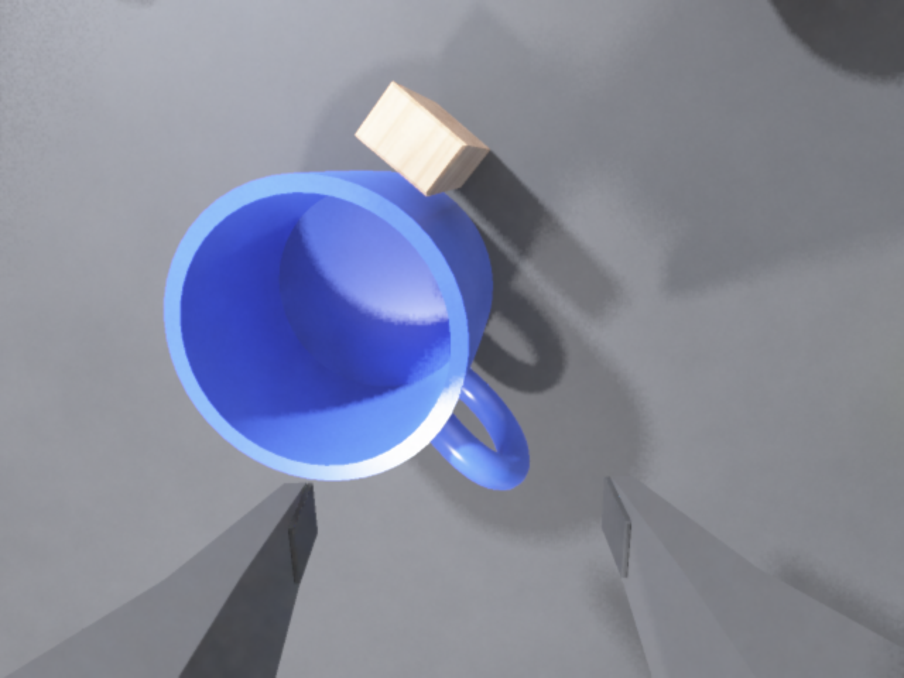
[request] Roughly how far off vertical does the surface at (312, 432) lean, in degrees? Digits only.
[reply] 0
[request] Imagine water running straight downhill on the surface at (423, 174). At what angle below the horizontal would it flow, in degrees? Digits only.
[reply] 0
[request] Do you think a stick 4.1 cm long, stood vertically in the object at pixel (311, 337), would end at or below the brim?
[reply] Yes.
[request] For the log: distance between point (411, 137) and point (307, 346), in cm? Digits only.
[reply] 9.8
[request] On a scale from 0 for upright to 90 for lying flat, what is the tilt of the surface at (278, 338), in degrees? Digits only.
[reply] 1
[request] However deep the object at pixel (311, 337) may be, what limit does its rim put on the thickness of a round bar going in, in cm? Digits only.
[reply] 7.0
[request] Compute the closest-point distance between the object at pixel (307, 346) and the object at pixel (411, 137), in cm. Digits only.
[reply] 0.4
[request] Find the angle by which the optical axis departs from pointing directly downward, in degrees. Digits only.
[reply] 19
